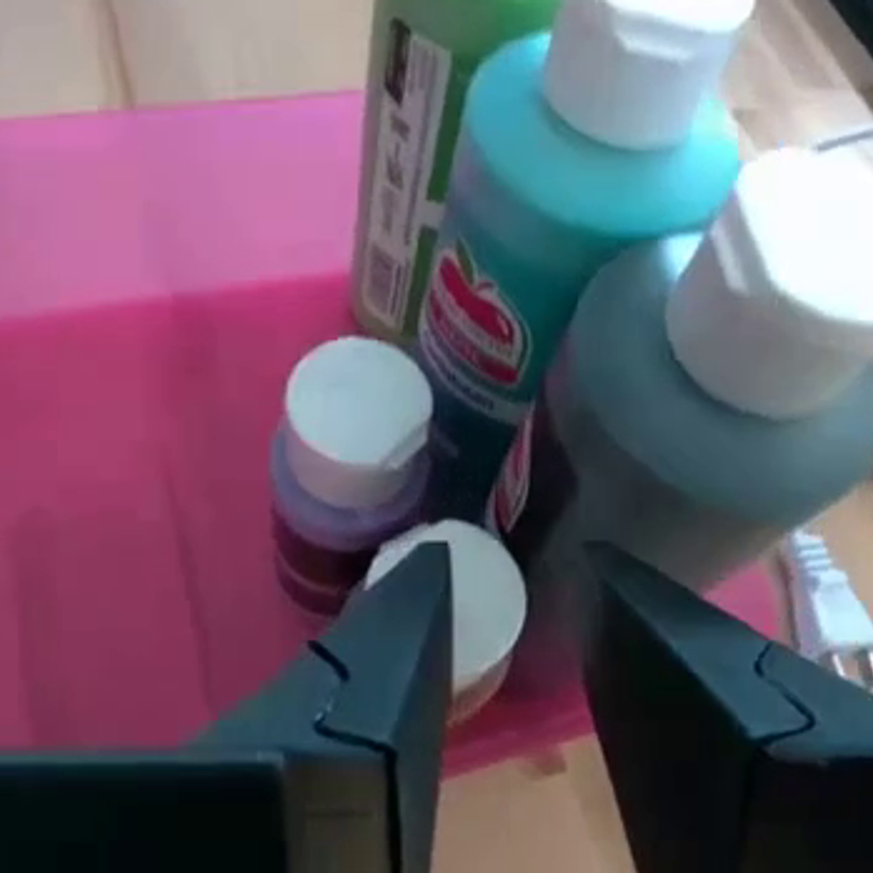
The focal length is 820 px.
To set a block down between the green bottle at (433, 41) and the teal bottle at (599, 158) in the image, which side of the green bottle at (433, 41) should it go on, right or left?
Right
A person stands across from the camera looking straight at it. To that person, is the teal bottle at (599, 158) on the right or left side of the purple bottle at (348, 464)?
Left
Ranking the objects by how close they appear to the image's bottom edge, closest first, does the green bottle at (433, 41) rank above the purple bottle at (348, 464)?
No
